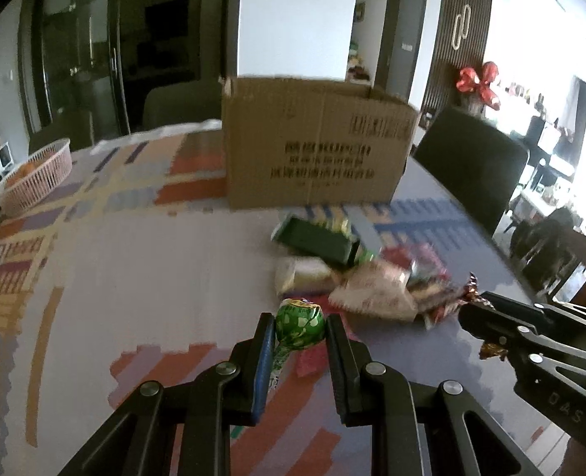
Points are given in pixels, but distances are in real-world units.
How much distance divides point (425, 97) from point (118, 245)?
2.720m

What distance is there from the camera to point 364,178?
320 millimetres

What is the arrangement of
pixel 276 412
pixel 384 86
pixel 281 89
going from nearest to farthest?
1. pixel 276 412
2. pixel 281 89
3. pixel 384 86

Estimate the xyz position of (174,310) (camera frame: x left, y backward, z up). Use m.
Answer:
(0.111, -0.213, -0.065)

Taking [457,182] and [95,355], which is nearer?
[95,355]

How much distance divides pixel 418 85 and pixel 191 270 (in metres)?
2.788

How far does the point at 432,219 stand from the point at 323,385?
0.962ft

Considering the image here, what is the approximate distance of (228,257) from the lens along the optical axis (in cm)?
26.7

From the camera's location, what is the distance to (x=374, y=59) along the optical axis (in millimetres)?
2787

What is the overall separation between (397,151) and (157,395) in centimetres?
33.2

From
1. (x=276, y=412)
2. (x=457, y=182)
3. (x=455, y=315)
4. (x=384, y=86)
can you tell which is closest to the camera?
(x=276, y=412)

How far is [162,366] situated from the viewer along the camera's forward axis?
171 millimetres

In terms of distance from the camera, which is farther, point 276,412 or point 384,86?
point 384,86

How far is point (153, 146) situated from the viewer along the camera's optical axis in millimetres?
509

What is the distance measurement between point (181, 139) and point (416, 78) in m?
2.582

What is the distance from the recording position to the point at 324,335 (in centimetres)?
11.5

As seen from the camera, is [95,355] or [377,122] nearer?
[95,355]

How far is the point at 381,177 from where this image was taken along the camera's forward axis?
1.058 feet

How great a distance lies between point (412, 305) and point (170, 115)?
825 millimetres

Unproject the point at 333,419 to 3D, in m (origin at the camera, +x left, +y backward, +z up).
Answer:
(-0.029, -0.152, -0.132)

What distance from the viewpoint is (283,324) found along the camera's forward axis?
11.1 centimetres

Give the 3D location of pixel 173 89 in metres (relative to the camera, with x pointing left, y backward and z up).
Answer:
(0.384, -0.661, 0.485)

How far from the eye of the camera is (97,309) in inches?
7.93
